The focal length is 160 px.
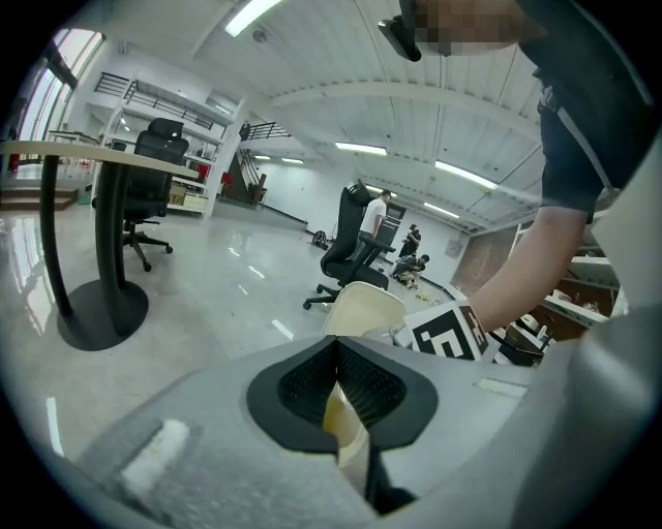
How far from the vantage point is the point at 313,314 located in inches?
48.29

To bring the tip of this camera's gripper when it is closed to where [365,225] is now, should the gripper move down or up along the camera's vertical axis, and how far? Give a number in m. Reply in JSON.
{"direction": "up", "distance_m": 0.668}

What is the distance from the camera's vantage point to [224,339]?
2.189ft

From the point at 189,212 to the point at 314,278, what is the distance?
2890 mm

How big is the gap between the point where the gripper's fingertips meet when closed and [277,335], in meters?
0.930

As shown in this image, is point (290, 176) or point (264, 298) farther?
point (290, 176)

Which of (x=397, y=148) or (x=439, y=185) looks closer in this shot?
(x=397, y=148)

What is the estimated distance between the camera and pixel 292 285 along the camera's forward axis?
155.6cm

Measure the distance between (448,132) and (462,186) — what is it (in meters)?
1.762

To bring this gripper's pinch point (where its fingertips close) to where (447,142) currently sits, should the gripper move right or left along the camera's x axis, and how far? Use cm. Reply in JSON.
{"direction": "right", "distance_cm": 200.0}

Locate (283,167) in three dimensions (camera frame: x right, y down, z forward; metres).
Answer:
(-1.851, -3.466, 5.316)

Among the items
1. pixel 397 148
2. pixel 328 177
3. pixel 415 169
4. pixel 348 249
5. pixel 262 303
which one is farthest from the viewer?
pixel 328 177

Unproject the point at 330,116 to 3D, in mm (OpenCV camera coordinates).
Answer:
(-47, -3034, 2632)

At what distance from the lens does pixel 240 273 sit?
1352mm

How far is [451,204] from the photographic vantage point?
4.185 m

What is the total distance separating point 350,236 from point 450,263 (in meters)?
5.890

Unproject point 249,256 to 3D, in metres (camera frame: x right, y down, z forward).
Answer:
(-1.018, -0.026, 1.789)

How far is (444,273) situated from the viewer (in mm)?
5280

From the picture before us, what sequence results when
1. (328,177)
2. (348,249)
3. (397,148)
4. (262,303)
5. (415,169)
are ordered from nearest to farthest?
(262,303) < (348,249) < (397,148) < (415,169) < (328,177)

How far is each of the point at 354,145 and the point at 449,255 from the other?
16.899ft

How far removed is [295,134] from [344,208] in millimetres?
3926

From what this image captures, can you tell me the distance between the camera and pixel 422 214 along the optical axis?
5.344 m

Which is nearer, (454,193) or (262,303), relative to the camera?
(262,303)

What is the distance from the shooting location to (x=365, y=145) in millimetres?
2759

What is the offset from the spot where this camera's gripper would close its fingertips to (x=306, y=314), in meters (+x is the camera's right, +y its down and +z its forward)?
(-0.214, 0.391, 1.083)

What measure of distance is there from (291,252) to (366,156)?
3420 mm

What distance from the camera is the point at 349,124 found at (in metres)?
2.732
